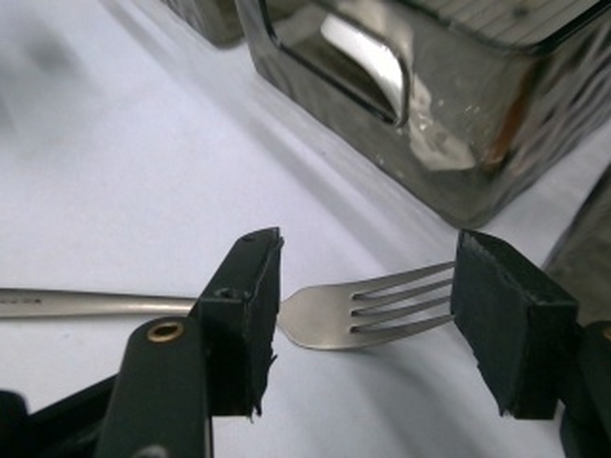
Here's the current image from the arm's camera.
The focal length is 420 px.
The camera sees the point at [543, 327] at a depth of 6.6 cm.
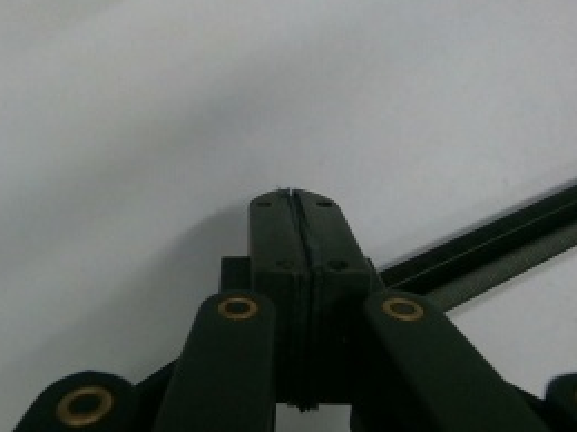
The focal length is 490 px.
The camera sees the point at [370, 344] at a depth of 6.7 cm.
